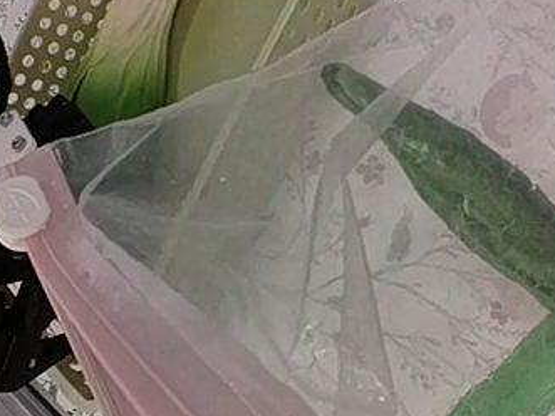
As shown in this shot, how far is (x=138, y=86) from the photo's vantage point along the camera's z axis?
1.152 feet

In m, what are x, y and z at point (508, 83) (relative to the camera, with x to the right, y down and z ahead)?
(0.118, -0.064, 0.271)

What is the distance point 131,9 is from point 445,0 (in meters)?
0.20

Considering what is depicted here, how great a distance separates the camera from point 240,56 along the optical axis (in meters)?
0.36

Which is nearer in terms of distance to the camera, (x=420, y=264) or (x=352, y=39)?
(x=420, y=264)

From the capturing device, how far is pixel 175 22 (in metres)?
0.38

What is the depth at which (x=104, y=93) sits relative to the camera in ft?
1.13

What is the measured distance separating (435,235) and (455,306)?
3.6 cm

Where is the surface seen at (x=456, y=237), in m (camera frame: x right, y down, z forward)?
(0.087, 0.014, 0.270)

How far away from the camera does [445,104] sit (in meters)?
0.28

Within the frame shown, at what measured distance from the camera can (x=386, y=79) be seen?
0.30 metres

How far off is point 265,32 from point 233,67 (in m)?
0.03

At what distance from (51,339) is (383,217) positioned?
19.0 centimetres

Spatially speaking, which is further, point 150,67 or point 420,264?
point 150,67

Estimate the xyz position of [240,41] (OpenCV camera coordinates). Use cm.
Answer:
(-2.5, -10.9, 36.4)

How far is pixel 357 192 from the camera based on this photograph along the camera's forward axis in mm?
288

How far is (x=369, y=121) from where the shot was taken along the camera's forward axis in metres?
0.30

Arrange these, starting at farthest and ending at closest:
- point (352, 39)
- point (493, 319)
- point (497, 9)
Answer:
point (352, 39) > point (497, 9) > point (493, 319)

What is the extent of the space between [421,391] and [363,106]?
0.15m

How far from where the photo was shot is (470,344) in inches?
10.26

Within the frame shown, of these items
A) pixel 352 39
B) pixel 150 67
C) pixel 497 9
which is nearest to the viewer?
pixel 497 9

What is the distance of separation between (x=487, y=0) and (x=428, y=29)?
0.04m
